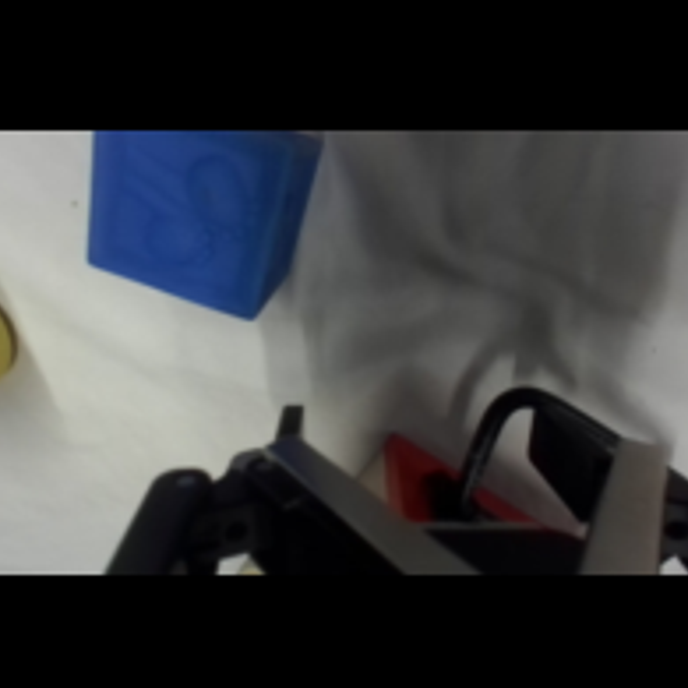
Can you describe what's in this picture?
A black and grey gripper is over a white surface, with a red object by its fingers, a blue block nearby and part of something yellow at the left edge.
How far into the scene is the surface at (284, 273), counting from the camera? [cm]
roughly 16.3 centimetres
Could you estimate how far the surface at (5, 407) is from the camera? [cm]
roughly 22.1 centimetres
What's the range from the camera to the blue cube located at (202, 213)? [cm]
roughly 12.2 centimetres
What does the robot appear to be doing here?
It seems to be handling a red object between its gripper's fingers.
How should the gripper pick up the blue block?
Grip it by opposite sides
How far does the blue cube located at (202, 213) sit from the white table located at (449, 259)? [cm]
roughly 9.5 centimetres
